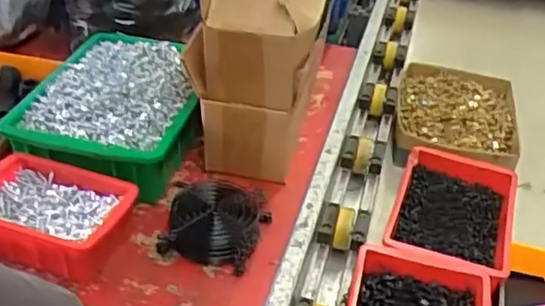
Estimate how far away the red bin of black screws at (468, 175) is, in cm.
73.4
